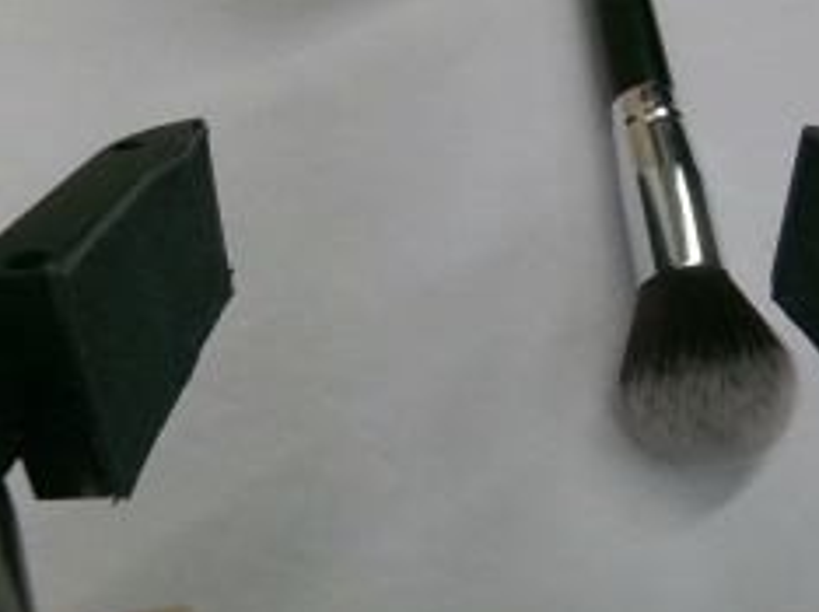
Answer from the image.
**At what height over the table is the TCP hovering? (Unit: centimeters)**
6.6 cm

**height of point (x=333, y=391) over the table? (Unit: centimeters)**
0.0 cm

